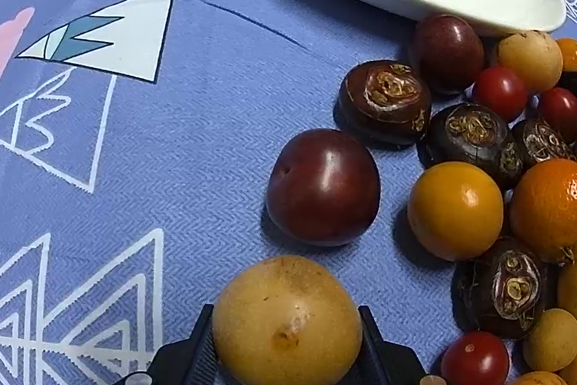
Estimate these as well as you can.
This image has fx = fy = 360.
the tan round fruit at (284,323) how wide 4.3 centimetres.
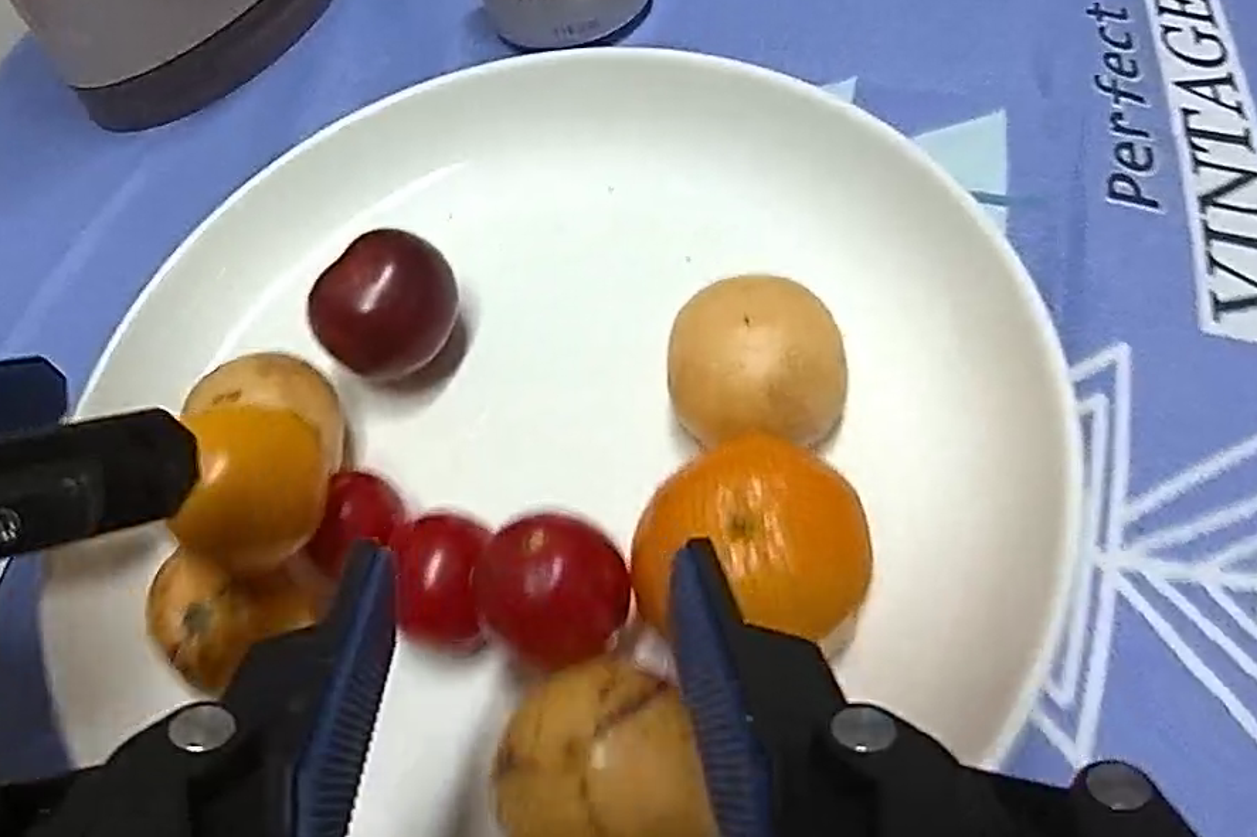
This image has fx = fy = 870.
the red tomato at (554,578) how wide 3.0 centimetres.
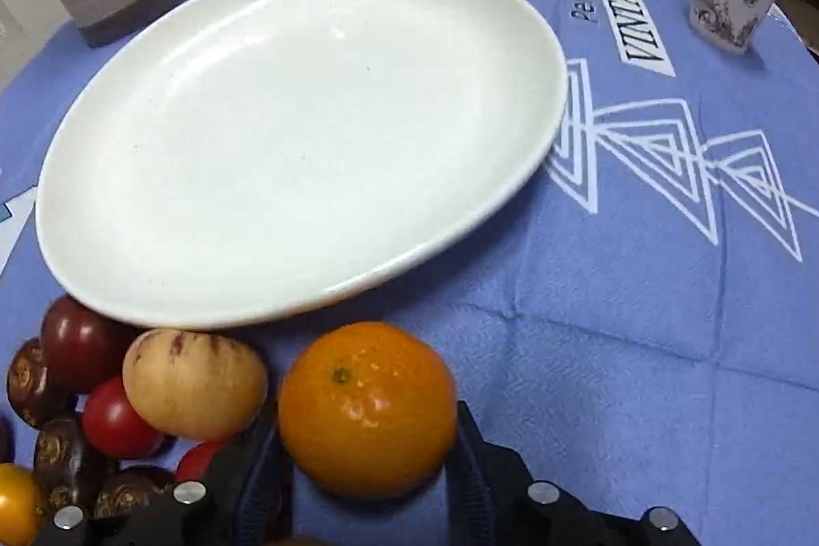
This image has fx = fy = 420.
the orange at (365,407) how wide 4.4 centimetres.
